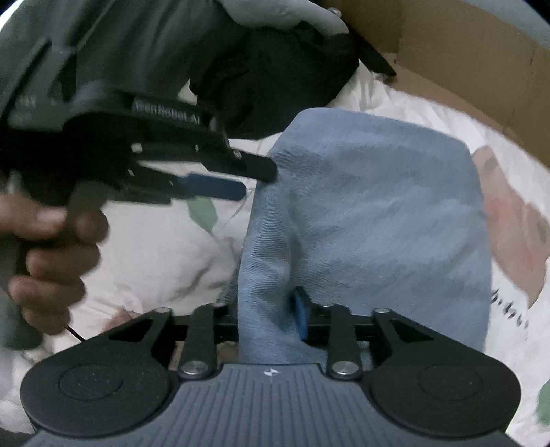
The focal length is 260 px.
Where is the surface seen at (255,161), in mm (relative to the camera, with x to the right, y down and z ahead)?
(-12, -44, 153)

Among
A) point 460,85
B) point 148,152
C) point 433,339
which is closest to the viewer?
point 433,339

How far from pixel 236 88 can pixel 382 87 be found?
0.822 ft

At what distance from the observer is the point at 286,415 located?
0.140 feet

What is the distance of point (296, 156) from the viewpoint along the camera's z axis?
0.17 meters

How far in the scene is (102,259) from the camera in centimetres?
30.3

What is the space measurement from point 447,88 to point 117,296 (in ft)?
2.32

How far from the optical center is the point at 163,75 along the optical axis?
0.35 metres

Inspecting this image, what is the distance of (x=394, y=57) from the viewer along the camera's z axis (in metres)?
0.45

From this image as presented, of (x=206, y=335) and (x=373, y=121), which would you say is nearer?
(x=206, y=335)

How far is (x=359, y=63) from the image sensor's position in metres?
0.34

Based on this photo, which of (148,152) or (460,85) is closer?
(148,152)

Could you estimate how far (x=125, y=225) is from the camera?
1.047 feet

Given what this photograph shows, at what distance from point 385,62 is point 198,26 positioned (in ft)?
1.26

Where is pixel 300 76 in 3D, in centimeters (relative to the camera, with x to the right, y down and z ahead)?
(3.6, -22.9, 31.9)

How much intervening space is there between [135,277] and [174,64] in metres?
0.35

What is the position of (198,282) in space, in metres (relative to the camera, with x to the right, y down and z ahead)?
(-0.084, 0.053, 0.267)

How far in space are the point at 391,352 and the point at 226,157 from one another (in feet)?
0.41

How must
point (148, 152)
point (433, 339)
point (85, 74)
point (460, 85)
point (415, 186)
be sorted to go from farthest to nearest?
point (460, 85) → point (85, 74) → point (415, 186) → point (148, 152) → point (433, 339)

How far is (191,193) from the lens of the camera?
0.17 meters

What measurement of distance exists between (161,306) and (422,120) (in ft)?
1.49

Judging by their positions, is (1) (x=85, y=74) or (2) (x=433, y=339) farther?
(1) (x=85, y=74)

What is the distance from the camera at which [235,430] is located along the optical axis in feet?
0.13
